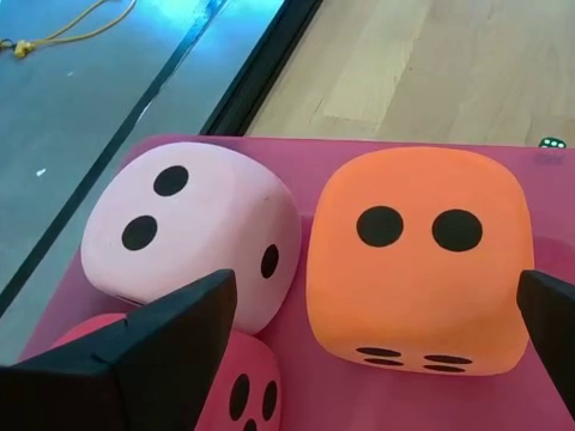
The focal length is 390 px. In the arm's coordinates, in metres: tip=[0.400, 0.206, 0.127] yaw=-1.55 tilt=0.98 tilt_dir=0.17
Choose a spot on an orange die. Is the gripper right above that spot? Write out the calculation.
Orange die: pixel (419, 274)
Going straight down, the gripper lands at: (382, 317)
Gap right in the image: about 0.013 m
Gap up in the image: about 0.013 m
Image right, in the arm's axes = (cos(yaw), sin(yaw)) = (cos(-1.55), sin(-1.55)) = (0.021, -1.000)
Image up, in the arm's axes = (-sin(yaw), cos(yaw)) = (1.000, 0.021)
Move = gap right * image right + gap up * image up = 0.013 * (0.021, -1.000) + 0.013 * (1.000, 0.021) = (0.013, -0.013) m
New position = tip + move = (0.400, 0.206) + (0.013, -0.013) = (0.413, 0.193) m
Length of the move = sqrt(0.013^2 + (-0.013)^2) = 0.018 m
Lined up (within 0.02 m)? 0.018 < 0.02, so yes
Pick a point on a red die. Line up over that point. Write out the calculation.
Red die: pixel (238, 382)
Going straight down, the gripper lands at: (382, 317)
Gap right in the image: about -0.059 m
Gap up in the image: about -0.014 m
Image right, in the arm's axes = (cos(yaw), sin(yaw)) = (cos(-1.55), sin(-1.55)) = (0.021, -1.000)
Image up, in the arm's axes = (-sin(yaw), cos(yaw)) = (1.000, 0.021)
Move = gap right * image right + gap up * image up = -0.059 * (0.021, -1.000) + (-0.014) * (1.000, 0.021) = (-0.015, 0.059) m
New position = tip + move = (0.400, 0.206) + (-0.015, 0.059) = (0.385, 0.265) m
Length of the move = sqrt((-0.015)^2 + 0.059^2) = 0.061 m
Lined up already (within 0.02 m)? 0.061 >= 0.02, so no
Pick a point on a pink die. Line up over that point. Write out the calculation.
Pink die: pixel (183, 231)
Going straight down, the gripper lands at: (382, 317)
Gap right in the image: about -0.080 m
Gap up in the image: about 0.041 m
Image right, in the arm's axes = (cos(yaw), sin(yaw)) = (cos(-1.55), sin(-1.55)) = (0.021, -1.000)
Image up, in the arm's axes = (-sin(yaw), cos(yaw)) = (1.000, 0.021)
Move = gap right * image right + gap up * image up = -0.080 * (0.021, -1.000) + 0.041 * (1.000, 0.021) = (0.039, 0.081) m
New position = tip + move = (0.400, 0.206) + (0.039, 0.081) = (0.439, 0.287) m
Length of the move = sqrt(0.039^2 + 0.081^2) = 0.090 m
Lined up already (within 0.02 m)? 0.090 >= 0.02, so no
